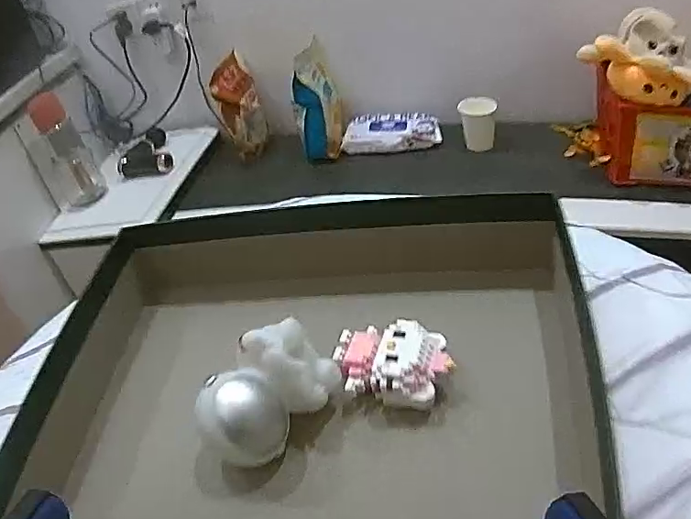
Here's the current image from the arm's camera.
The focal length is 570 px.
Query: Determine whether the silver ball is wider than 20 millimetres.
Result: yep
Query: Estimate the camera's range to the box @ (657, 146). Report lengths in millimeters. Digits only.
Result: 787
